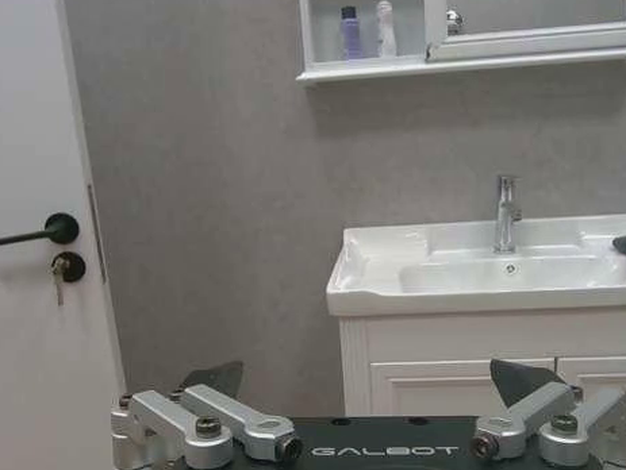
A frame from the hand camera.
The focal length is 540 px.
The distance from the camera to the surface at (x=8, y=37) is 0.829 meters.
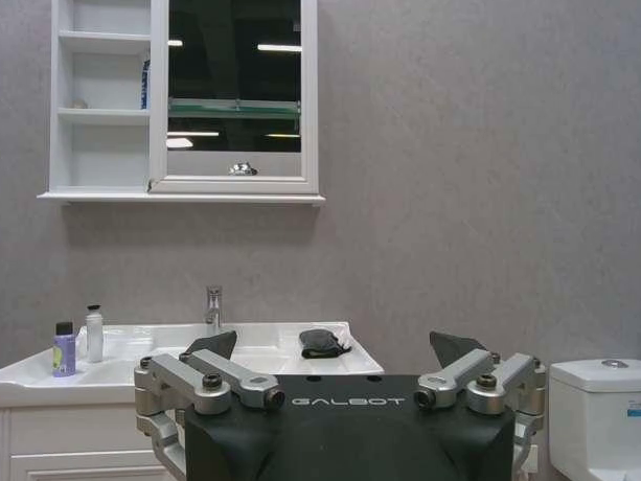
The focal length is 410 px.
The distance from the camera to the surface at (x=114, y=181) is 1.221 meters.
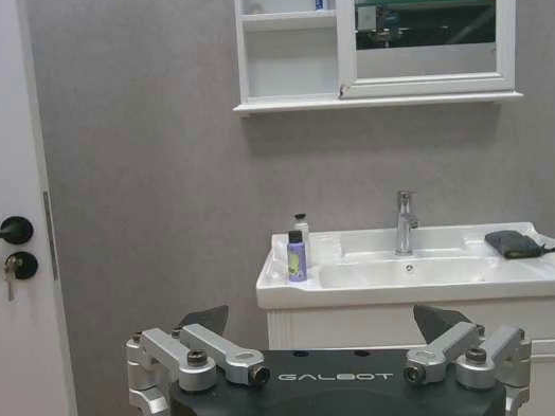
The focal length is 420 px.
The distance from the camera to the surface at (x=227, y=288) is 1.333 meters.
